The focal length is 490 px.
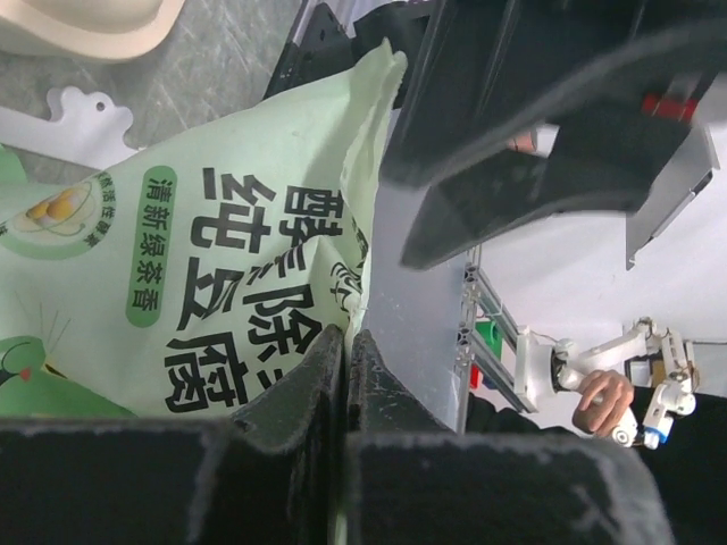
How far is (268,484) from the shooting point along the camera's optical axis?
1.82 inches

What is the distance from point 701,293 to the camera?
1.755 m

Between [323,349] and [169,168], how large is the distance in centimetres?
7.3

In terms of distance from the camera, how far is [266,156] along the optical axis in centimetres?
14.5

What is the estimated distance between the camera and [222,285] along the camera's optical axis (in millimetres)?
142

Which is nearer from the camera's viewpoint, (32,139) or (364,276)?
(364,276)

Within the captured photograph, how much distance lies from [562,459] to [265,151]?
0.130 meters

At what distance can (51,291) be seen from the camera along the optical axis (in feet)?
0.478

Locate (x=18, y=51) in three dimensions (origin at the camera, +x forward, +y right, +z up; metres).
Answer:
(0.261, -0.183, 0.117)

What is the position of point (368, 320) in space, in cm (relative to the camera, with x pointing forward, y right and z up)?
(57.8, 0.6, -5.7)

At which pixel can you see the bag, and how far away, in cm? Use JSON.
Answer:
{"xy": [175, 261], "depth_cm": 14.3}

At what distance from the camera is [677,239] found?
59.62 inches

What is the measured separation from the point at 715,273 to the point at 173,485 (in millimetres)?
2009

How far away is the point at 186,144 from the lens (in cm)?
14.6

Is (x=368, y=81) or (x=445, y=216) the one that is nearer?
(x=368, y=81)

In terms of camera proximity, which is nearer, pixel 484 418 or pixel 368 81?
pixel 368 81

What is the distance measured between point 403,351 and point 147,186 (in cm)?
53.0

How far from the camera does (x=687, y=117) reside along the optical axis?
196 millimetres
